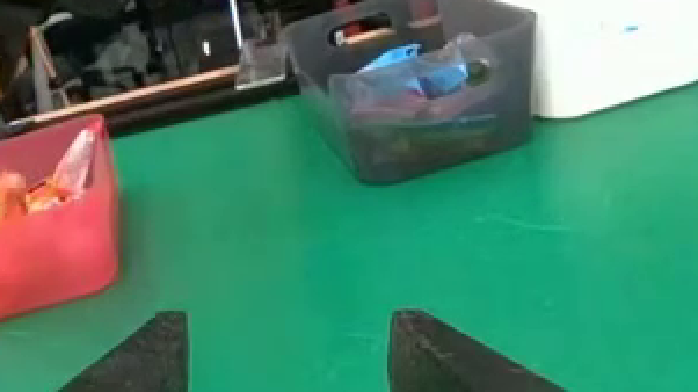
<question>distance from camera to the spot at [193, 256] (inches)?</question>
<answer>18.8 inches</answer>
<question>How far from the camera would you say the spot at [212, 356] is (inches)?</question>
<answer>14.8 inches</answer>
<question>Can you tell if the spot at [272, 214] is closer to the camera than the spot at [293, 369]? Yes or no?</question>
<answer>no</answer>
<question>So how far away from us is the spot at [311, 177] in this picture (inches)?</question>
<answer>21.9 inches</answer>
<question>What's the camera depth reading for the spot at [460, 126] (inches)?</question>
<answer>20.3 inches</answer>
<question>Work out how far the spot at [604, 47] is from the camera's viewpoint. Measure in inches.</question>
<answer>21.2 inches</answer>
